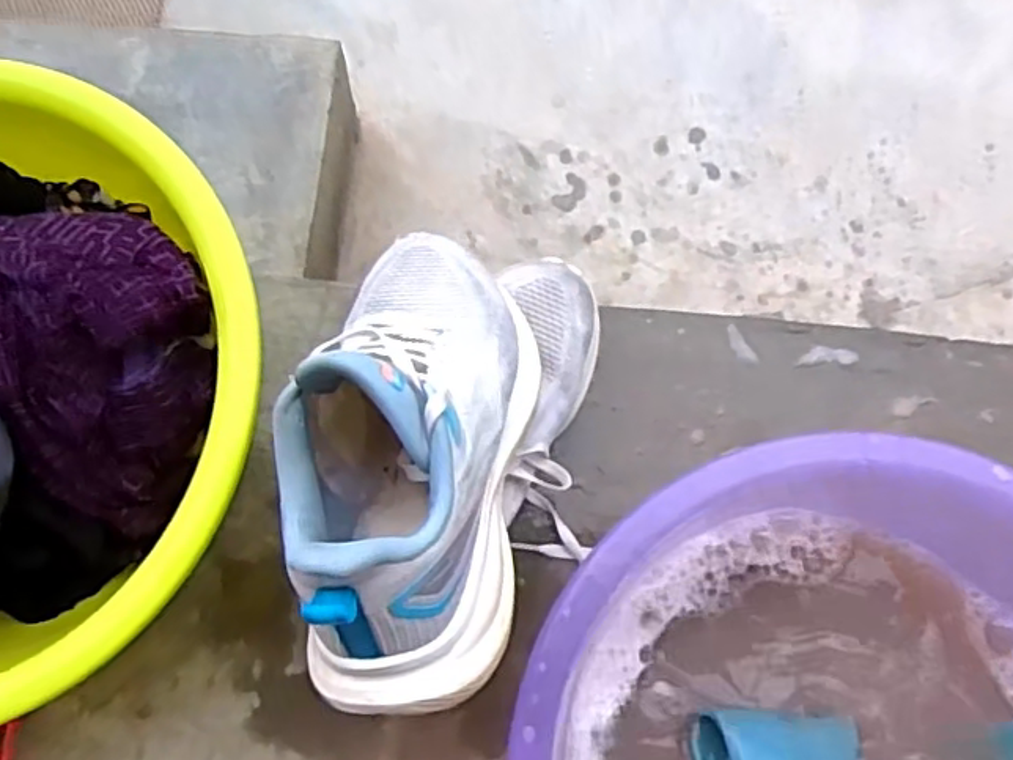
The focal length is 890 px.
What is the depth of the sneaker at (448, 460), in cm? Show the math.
Edges: (424, 232), (369, 715)
Physical span across the view ≈ 23.7 cm
Span in pixels = sqrt((424 - 369)^2 + (715 - 232)^2) = 486 px
Depth = focal length * physical span / span in pixels = 890 * 23.7 / 486 = 43.4 cm
